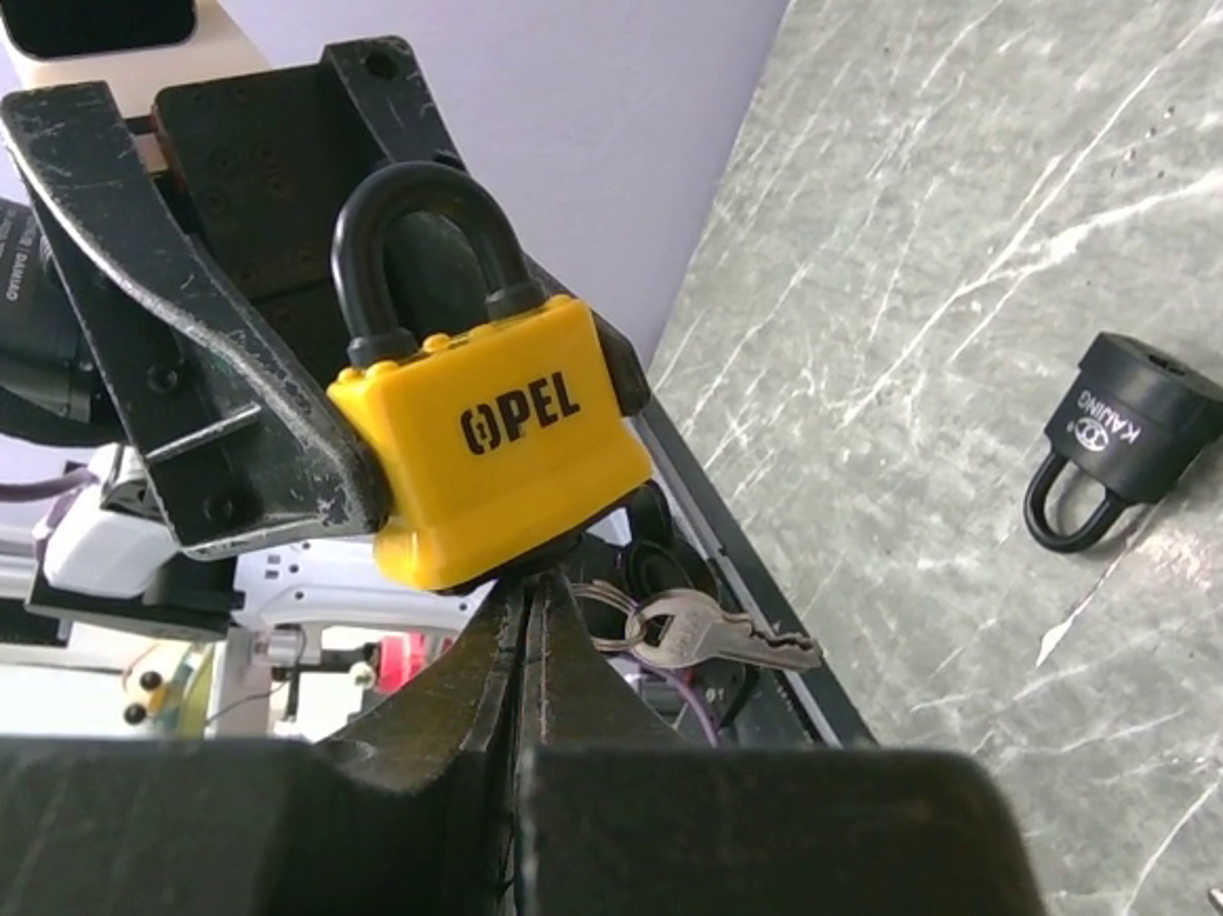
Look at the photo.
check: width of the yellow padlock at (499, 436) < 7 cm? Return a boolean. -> True
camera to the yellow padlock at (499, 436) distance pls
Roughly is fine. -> 13 cm
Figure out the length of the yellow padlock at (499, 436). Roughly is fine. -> 6 cm
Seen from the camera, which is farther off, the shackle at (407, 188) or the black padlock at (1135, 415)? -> The black padlock
